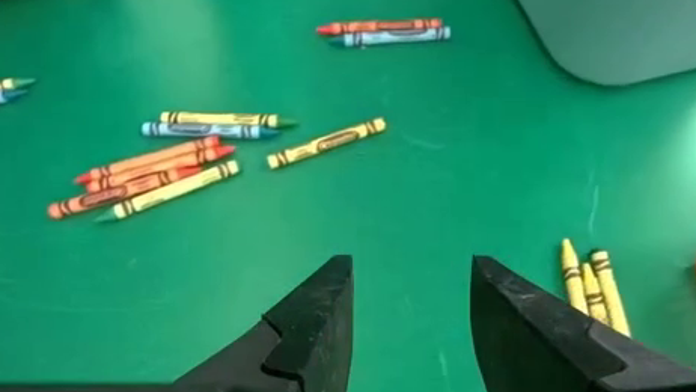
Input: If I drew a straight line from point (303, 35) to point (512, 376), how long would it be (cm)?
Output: ~32.8 cm
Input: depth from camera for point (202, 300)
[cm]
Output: ~28.0 cm
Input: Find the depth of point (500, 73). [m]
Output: ~0.345 m
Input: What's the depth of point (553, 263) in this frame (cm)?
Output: ~28.0 cm
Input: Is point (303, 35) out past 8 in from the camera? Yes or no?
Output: Yes
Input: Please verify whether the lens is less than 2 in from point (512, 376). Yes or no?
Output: No
